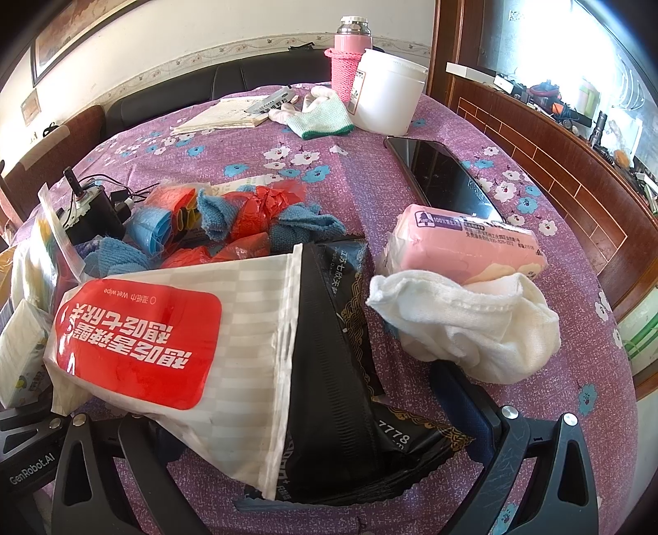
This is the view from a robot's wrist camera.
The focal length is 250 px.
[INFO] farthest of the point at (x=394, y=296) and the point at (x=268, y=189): The point at (x=268, y=189).
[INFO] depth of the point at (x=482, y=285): 85 mm.
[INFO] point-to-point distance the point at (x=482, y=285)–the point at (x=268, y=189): 120 mm.
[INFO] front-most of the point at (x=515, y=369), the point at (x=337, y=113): The point at (x=515, y=369).
